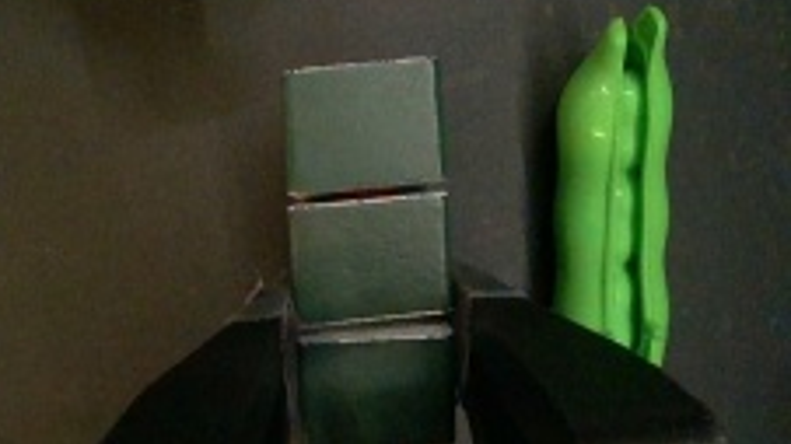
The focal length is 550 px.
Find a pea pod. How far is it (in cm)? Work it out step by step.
Position in the image: (614, 187)
Edge pixels: (558, 187), (666, 187)
Apparent span = 666 - 558 = 108 px
Real span ≈ 3.1 cm
Depth = focal length × real span / apparent span = 550 × 3.1 / 108 = 15.8 cm
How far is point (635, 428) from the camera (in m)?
0.074
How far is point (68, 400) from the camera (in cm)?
18.1
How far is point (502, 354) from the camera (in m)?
0.099
